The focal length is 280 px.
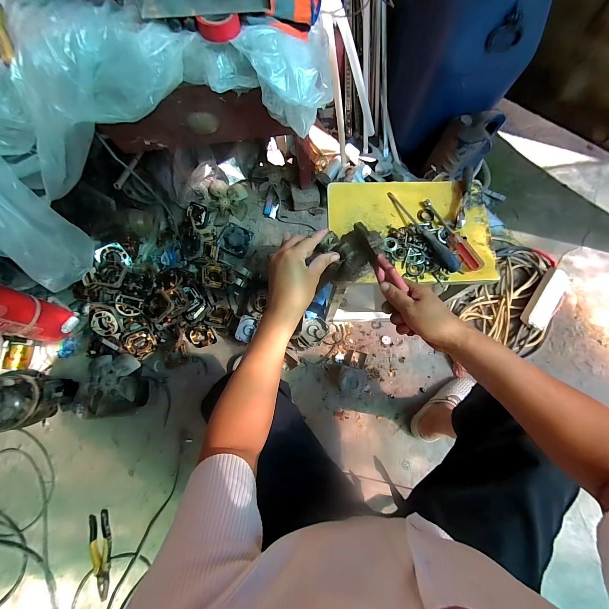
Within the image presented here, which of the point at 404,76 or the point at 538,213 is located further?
the point at 538,213

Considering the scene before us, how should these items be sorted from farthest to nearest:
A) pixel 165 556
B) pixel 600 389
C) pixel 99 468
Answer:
pixel 600 389, pixel 99 468, pixel 165 556

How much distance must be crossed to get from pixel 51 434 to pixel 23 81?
36.97 inches

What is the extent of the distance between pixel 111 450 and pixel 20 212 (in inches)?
27.78

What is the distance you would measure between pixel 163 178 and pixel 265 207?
1.263 ft

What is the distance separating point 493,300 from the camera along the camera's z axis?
3.171 feet

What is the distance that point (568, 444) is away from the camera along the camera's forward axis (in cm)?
28.6

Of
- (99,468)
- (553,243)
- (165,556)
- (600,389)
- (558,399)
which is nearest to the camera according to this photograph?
(165,556)

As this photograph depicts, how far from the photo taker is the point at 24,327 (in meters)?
0.80

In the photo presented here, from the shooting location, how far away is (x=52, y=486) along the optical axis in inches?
31.13

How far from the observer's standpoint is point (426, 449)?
84.1 cm

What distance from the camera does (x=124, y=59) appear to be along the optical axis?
0.35 m

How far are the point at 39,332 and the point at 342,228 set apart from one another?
0.98 m

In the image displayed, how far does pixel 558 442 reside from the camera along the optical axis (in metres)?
0.29

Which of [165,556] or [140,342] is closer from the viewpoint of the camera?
[165,556]

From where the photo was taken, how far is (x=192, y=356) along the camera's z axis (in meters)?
0.93

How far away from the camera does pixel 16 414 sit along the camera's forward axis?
724 mm

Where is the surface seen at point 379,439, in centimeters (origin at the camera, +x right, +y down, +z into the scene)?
(22.8, 41.4, 83.4)

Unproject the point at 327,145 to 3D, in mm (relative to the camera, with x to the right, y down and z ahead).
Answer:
(80, -562, 989)

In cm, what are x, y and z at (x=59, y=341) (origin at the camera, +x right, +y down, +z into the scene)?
(-81.3, 12.3, 90.7)

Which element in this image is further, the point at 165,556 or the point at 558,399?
the point at 558,399

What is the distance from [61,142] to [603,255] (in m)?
1.66

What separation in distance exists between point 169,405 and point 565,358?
131.2 cm
